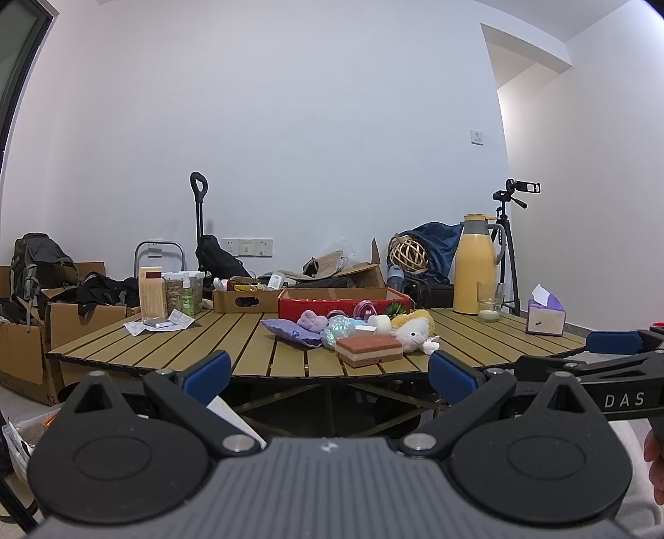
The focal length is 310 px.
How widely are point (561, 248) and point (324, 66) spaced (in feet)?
7.17

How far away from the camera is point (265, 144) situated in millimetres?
1436

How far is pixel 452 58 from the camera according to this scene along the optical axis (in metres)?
1.49

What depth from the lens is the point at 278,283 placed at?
922mm

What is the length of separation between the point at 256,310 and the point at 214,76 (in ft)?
4.49

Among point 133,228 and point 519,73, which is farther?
point 519,73

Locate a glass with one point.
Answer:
(490,302)

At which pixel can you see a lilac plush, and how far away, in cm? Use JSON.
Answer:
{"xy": [312, 319], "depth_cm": 62.4}

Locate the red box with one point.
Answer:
(345,299)

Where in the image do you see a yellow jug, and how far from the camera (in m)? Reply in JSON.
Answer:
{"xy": [475, 265], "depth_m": 0.843}

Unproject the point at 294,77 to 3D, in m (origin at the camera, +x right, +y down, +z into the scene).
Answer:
(-0.191, -1.076, 1.418)

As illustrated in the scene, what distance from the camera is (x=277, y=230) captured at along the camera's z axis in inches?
58.18

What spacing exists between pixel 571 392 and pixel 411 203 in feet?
5.10

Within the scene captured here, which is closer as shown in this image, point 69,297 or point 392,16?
point 69,297

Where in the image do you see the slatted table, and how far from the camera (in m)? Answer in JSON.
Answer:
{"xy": [199, 344], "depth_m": 0.572}

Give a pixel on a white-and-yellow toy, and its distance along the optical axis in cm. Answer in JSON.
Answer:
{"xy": [413, 330], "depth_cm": 53.8}

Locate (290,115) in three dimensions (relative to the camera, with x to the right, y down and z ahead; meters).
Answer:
(-0.204, -0.835, 1.435)

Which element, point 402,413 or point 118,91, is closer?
point 402,413

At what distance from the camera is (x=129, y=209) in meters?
1.38

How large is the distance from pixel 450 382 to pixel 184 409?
9.9cm

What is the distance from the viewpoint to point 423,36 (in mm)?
1460

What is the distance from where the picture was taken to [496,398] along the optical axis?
2.98 inches

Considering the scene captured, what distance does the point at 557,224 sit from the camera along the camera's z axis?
2.02 metres
